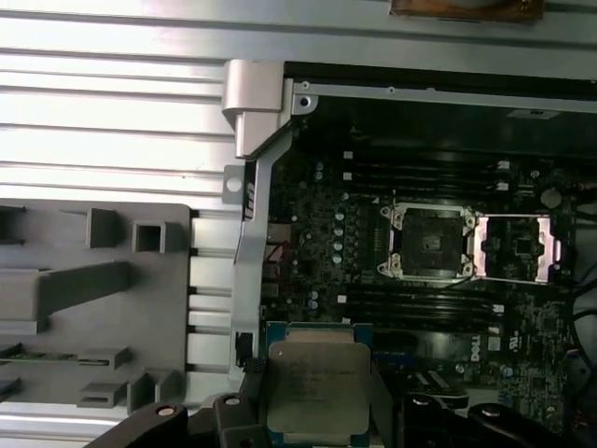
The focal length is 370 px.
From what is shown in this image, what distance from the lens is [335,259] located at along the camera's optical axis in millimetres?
354

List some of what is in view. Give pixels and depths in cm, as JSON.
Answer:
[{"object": "motherboard", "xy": [354, 281], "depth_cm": 36.0}, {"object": "cpu", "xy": [317, 386], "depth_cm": 15.1}]

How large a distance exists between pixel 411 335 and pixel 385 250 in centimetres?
8.7

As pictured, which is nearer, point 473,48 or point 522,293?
point 522,293

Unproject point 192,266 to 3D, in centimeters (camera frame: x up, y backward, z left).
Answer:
(-4.0, -38.3, 10.7)

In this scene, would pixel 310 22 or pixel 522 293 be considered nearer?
pixel 522 293

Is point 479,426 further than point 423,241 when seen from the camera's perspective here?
No

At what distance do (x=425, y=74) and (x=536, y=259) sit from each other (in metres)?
0.211

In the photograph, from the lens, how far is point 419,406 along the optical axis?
0.107 m

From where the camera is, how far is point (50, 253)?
37.7 cm

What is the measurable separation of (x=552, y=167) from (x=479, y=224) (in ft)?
0.318

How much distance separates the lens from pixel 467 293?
0.359 m

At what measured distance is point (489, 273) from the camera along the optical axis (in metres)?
0.353

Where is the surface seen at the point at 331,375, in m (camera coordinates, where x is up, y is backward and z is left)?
(-0.060, -0.151, -0.014)

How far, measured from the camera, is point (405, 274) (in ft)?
1.180

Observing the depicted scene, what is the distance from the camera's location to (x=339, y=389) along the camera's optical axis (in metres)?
0.151

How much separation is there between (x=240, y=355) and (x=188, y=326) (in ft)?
0.626

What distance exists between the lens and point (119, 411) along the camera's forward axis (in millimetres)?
377
